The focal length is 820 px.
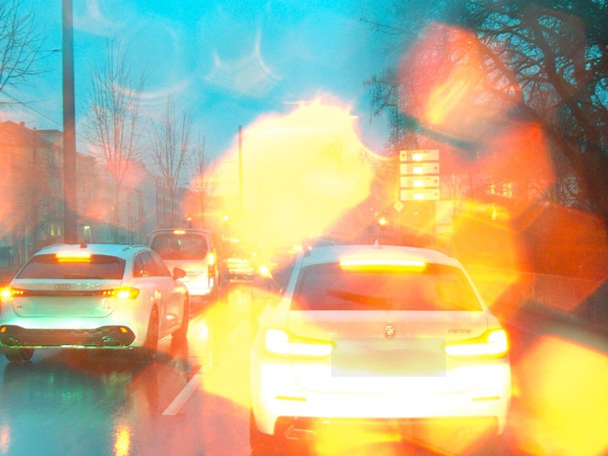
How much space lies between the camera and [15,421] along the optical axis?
31.2 ft

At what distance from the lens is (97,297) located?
968 centimetres

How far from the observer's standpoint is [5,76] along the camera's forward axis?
15.7 metres

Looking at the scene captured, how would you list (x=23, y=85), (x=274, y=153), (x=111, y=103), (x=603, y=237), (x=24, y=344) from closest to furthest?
(x=274, y=153), (x=24, y=344), (x=23, y=85), (x=603, y=237), (x=111, y=103)

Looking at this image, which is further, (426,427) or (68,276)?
(68,276)

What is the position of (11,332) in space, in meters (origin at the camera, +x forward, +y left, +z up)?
(9.59, 3.38, -1.16)

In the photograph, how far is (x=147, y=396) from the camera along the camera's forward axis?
32.5ft

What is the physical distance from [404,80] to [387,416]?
87.0 ft

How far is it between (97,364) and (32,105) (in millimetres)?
7331

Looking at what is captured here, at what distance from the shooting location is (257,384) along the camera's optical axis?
5.07m

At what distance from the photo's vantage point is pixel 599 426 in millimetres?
4889

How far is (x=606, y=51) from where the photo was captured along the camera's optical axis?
15.2 m

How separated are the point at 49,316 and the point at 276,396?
208 inches

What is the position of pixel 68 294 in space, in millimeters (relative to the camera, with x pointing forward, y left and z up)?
(9628, 2744, -747)

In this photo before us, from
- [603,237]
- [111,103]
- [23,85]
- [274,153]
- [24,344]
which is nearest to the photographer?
[274,153]

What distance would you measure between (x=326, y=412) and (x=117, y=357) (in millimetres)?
5203

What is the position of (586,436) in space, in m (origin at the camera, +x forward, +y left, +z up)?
(4.88, -1.71, -1.20)

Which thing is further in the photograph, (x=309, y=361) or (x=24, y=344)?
(x=24, y=344)

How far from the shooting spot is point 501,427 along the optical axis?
5.07m

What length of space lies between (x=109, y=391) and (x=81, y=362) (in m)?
0.46

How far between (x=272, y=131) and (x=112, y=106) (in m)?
20.5

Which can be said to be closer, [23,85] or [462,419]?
[462,419]

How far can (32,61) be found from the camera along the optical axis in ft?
50.2
